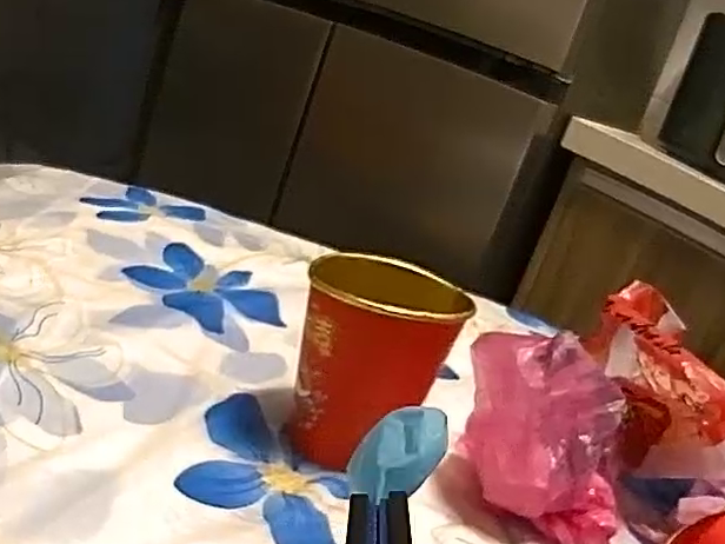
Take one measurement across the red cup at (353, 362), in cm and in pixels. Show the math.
True size ≈ 5.8 cm
Edge pixels: (298, 356), (436, 372)
Size in pixels = √((436 − 298)² + (372 − 356)²) = 139 px
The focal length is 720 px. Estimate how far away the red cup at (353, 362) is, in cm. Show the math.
Distance from the camera = focal length × true size ÷ size in pixels = 720 × 5.8 ÷ 139 = 30.0 cm
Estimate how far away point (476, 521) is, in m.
0.318
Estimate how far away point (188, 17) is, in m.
1.150
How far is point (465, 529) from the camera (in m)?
0.311
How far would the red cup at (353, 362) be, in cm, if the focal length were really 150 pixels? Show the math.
Distance from the camera = focal length × true size ÷ size in pixels = 150 × 5.8 ÷ 139 = 6.3 cm
